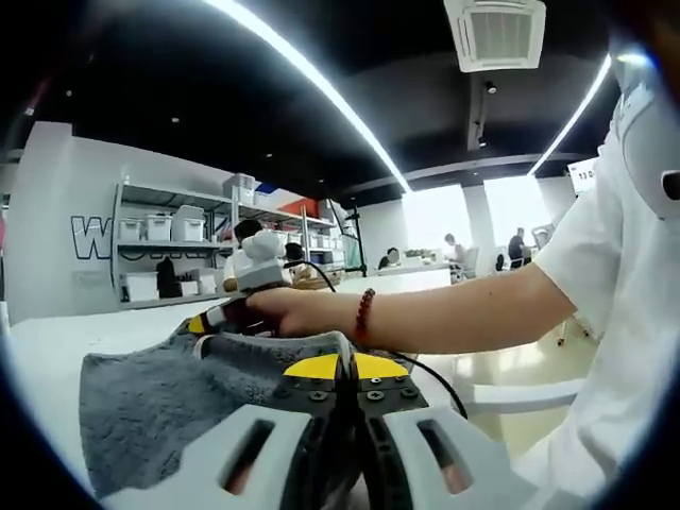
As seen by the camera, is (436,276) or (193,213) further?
(193,213)

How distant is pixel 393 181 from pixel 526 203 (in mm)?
3623

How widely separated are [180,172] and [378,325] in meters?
3.381

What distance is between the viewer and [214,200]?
2.377 metres

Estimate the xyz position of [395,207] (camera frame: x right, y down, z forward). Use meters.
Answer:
(1.365, -1.199, 5.672)

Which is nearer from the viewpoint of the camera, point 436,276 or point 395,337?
point 395,337

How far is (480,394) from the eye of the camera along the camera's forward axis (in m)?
0.252

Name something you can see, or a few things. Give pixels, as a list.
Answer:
- white table [53,340]
- grey towel [159,409]

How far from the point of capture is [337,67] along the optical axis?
187.5cm

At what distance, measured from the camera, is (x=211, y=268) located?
9.123ft

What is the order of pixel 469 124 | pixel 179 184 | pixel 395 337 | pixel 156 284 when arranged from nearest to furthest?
pixel 395 337 < pixel 156 284 < pixel 179 184 < pixel 469 124

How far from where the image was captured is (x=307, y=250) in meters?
3.719

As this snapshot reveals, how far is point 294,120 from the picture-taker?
8.683 ft

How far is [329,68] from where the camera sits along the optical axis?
6.168 feet

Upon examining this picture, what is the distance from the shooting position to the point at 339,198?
18.589 feet

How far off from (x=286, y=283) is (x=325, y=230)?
4.755 metres

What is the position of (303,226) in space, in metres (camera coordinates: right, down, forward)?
(-0.688, -0.460, 3.795)

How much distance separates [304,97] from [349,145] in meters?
1.427
